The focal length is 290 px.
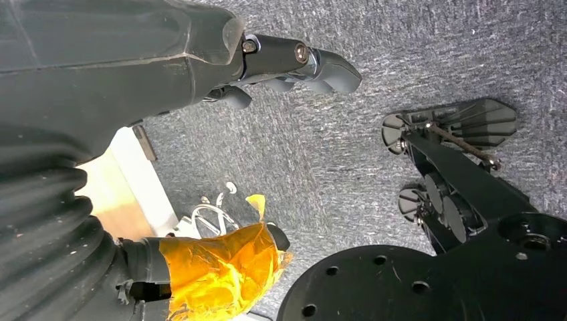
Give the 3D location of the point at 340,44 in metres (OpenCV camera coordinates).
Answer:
(0.095, -0.190, 0.480)

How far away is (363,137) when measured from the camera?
0.536 meters

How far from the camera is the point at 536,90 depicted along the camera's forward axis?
0.376 metres

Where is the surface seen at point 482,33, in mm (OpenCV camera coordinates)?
(262, -165, 377)

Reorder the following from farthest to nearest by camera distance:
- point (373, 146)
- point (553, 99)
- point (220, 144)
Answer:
point (220, 144)
point (373, 146)
point (553, 99)

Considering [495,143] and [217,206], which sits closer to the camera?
[495,143]

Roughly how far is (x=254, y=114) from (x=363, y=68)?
10.43 inches

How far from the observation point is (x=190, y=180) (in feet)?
2.980

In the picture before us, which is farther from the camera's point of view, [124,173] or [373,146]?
[124,173]

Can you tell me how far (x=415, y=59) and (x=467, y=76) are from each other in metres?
0.075

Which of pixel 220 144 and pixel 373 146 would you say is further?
pixel 220 144

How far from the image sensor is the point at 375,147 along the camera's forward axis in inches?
21.03

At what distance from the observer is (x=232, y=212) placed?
86.6 centimetres

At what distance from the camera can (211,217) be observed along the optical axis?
924 millimetres

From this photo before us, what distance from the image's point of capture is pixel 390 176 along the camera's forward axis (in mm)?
547

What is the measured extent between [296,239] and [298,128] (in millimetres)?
330

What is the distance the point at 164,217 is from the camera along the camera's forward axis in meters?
1.021

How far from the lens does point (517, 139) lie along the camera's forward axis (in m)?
0.412

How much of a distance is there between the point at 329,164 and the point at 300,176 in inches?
3.37

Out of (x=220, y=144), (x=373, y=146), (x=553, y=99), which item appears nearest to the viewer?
(x=553, y=99)

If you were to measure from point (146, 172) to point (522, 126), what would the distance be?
99.3 cm

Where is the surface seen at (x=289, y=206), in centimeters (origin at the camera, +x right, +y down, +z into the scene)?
(1.4, 12.3, 72.9)

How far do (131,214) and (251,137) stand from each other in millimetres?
547
